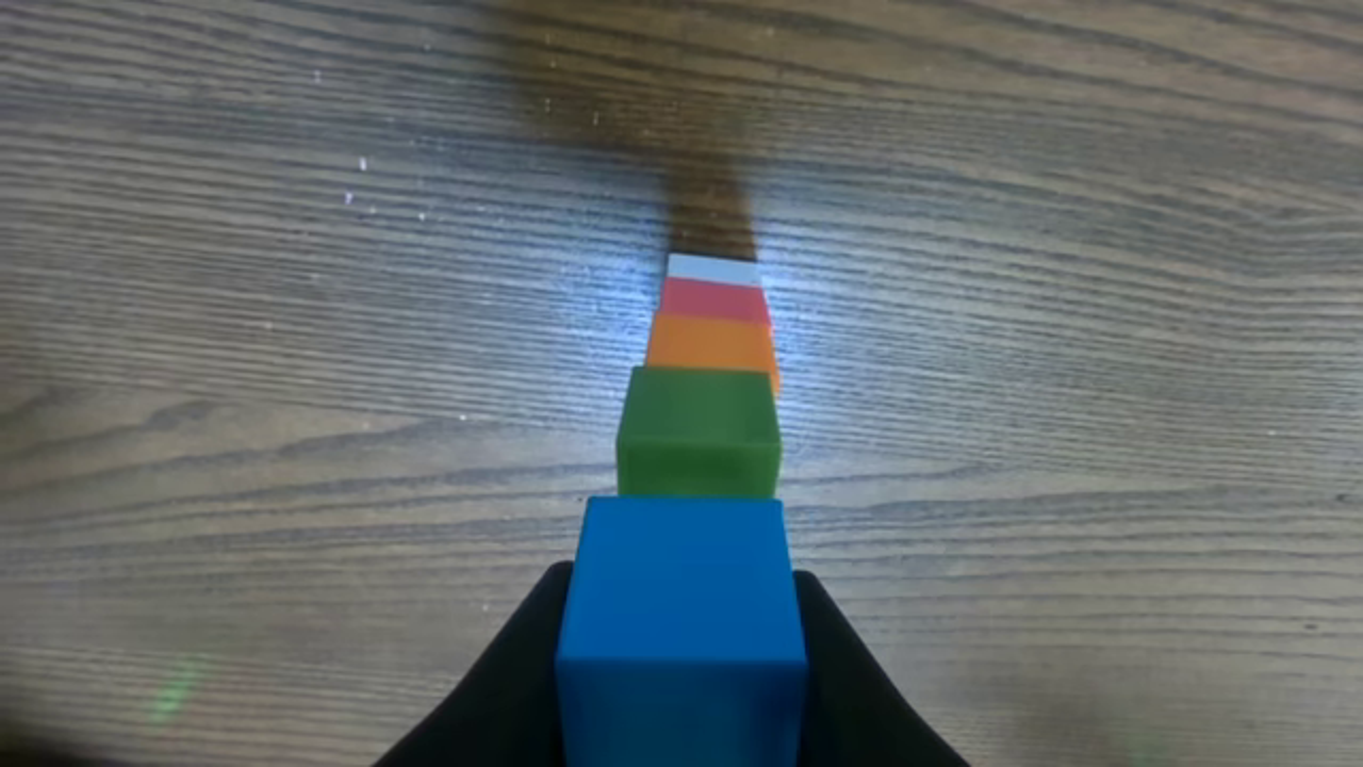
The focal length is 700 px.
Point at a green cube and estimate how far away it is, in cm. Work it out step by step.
Pixel: (697, 439)
Edge pixels: (620, 430), (778, 434)
Span in the image = √((778 - 620)² + (434 - 430)²) = 158 px
Real span ≈ 2.4 cm
Depth = focal length × real span / span in the image = 700 × 2.4 / 158 = 10.6 cm
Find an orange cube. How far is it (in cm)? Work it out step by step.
Pixel: (693, 341)
Edge pixels: (653, 333), (776, 360)
Span in the image = √((776 - 653)² + (360 - 333)²) = 126 px
Real span ≈ 2.5 cm
Depth = focal length × real span / span in the image = 700 × 2.5 / 126 = 13.9 cm
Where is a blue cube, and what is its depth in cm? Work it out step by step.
Pixel: (678, 663)
Edge pixels: (561, 631), (801, 631)
Span in the image = 801 - 561 = 240 px
Real span ≈ 2.5 cm
Depth = focal length × real span / span in the image = 700 × 2.5 / 240 = 7.3 cm
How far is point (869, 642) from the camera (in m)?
0.266
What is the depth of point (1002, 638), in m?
0.265
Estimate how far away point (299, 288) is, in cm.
20.5
